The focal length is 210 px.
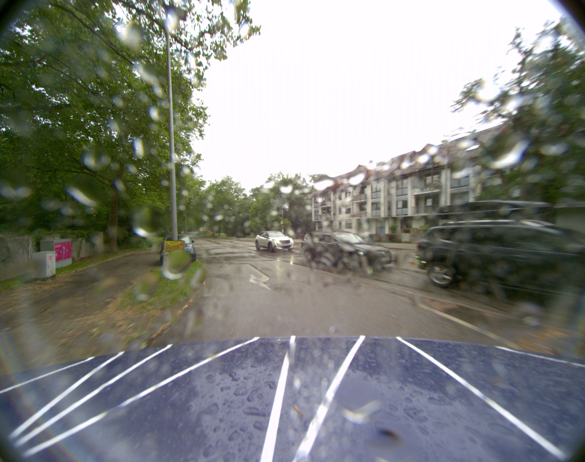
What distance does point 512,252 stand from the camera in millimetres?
4136

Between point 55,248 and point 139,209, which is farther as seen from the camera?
point 139,209

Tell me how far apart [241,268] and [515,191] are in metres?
21.2

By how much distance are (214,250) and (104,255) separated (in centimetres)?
910

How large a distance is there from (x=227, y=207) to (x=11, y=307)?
194 ft

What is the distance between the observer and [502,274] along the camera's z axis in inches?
164

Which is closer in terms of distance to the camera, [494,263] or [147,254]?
[494,263]

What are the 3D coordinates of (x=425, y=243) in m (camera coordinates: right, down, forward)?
(3.54, 0.29, 5.52)

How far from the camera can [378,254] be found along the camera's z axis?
7.44 metres

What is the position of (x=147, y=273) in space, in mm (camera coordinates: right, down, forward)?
(-6477, 1768, 9113)

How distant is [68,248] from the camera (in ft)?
40.7

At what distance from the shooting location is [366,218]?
3378 cm

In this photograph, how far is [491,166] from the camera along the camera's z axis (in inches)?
688

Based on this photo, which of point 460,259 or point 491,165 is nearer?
point 460,259

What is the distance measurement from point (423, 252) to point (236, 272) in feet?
22.2

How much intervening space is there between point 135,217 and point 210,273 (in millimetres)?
23185

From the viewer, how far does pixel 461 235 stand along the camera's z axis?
16.0 ft

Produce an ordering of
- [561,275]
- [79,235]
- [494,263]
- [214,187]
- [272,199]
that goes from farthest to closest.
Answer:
1. [214,187]
2. [272,199]
3. [79,235]
4. [494,263]
5. [561,275]

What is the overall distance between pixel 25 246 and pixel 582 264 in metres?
18.9

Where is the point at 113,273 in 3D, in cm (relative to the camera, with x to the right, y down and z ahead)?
(-818, 182, 934)

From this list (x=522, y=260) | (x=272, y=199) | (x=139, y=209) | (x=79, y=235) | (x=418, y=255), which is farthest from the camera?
(x=272, y=199)

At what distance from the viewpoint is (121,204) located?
2483cm

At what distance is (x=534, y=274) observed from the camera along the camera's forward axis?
3.78 metres
